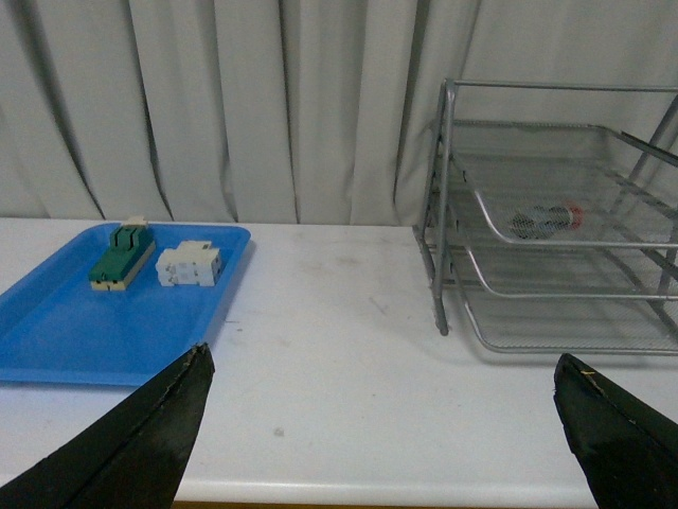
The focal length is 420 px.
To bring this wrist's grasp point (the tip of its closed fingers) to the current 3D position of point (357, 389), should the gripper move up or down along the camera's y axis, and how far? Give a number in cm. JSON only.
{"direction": "down", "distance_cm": 11.1}

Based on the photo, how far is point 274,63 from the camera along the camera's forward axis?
23.40 inches

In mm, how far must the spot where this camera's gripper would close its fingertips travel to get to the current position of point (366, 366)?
372

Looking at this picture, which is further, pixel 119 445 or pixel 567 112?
pixel 567 112

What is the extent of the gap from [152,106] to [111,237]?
20.5cm

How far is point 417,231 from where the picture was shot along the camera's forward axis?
732 mm

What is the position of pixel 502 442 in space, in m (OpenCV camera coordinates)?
(0.149, 0.166, 0.382)

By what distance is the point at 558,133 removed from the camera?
0.645 meters

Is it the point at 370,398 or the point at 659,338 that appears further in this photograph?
the point at 659,338

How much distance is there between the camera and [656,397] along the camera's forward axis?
435 millimetres

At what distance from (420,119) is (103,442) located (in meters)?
0.639

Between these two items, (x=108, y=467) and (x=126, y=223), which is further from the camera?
(x=126, y=223)

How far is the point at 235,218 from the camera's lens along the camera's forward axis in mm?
757

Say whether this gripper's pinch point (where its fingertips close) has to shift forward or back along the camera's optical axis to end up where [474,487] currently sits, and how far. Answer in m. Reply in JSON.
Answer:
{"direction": "forward", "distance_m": 0.244}

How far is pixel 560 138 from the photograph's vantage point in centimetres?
64.9

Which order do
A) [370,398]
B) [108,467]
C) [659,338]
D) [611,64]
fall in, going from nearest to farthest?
[108,467]
[370,398]
[659,338]
[611,64]

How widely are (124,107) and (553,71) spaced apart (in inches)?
24.91

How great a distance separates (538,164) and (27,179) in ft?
2.796

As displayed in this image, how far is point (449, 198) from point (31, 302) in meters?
0.540

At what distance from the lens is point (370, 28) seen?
1.853 feet

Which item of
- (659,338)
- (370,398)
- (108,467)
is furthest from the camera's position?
(659,338)

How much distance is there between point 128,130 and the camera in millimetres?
657

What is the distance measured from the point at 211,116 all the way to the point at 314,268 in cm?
27.8

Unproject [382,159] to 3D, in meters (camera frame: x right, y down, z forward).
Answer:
(0.071, -0.160, 0.671)

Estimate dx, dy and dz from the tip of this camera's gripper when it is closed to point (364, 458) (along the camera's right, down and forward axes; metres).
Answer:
(0.014, 0.150, 0.264)

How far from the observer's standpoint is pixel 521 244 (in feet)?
1.234

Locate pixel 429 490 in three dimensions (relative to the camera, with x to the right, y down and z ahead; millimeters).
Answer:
(74, 188, 343)
